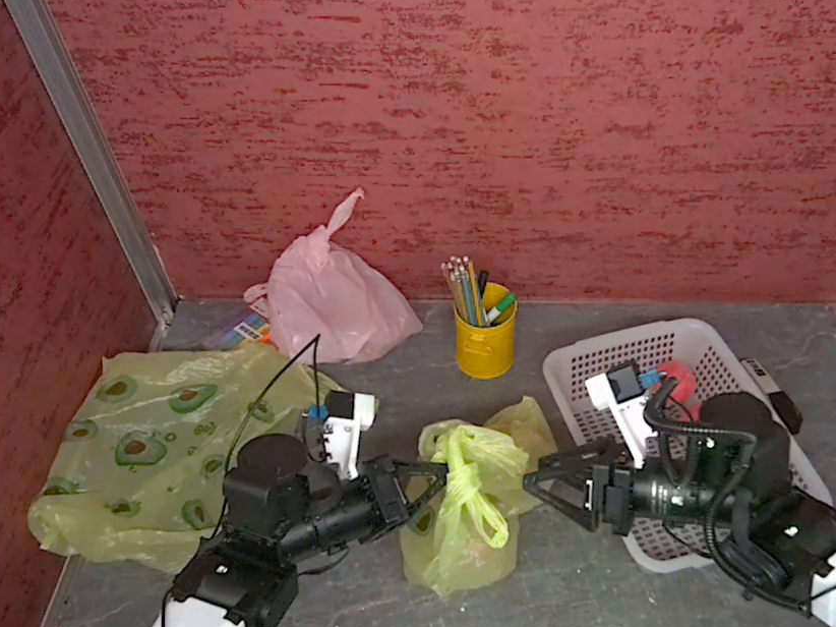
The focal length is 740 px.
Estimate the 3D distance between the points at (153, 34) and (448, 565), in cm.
73.9
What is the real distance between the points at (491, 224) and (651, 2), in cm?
38.5
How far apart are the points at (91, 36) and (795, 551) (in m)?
0.98
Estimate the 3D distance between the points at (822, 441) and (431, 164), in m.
0.69
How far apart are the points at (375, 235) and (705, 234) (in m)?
0.52
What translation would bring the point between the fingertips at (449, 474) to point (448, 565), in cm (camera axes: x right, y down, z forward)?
-0.2, 9.8, 1.9
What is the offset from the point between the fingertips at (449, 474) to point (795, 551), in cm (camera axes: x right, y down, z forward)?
27.7, 3.3, -19.1
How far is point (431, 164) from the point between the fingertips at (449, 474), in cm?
50.1
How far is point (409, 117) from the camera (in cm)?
99.7
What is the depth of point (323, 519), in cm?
66.6
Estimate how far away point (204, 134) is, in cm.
102.3
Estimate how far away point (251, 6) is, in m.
0.88
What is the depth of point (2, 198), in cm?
85.4
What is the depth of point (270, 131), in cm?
101.6
